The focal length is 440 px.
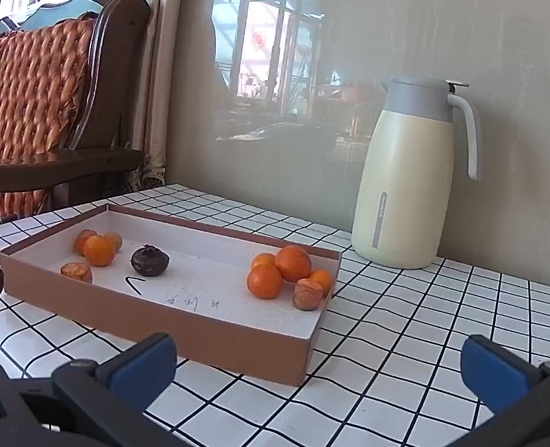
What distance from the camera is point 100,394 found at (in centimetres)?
7.1

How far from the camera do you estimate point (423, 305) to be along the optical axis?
0.511m

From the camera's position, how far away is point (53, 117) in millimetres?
844

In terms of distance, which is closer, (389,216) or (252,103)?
(389,216)

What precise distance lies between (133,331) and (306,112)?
556 millimetres

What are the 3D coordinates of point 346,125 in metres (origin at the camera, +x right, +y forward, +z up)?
(0.125, 0.768, 0.175)

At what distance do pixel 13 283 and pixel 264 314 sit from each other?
27.1 cm

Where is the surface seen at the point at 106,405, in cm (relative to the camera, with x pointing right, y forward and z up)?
(-3.0, 6.8, -3.1)

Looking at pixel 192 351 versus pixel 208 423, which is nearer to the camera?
pixel 208 423

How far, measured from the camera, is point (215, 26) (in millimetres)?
869

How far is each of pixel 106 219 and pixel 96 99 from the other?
372 mm

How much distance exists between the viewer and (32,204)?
84.2 centimetres

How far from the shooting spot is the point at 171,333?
1.190 feet

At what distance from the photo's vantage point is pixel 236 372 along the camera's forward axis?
0.357m

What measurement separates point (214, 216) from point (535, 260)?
549mm

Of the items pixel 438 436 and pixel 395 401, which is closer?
pixel 438 436

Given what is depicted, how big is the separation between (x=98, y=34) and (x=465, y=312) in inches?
33.10

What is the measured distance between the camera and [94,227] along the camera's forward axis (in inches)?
22.42

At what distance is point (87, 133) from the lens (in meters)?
0.839

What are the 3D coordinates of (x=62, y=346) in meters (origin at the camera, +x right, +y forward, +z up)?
(-0.192, 0.354, -0.108)

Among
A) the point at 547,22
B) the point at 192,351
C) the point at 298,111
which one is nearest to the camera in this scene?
the point at 192,351

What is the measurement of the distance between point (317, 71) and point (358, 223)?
30.9cm

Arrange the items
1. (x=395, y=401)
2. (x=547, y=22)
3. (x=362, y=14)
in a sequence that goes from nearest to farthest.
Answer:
(x=395, y=401) → (x=547, y=22) → (x=362, y=14)
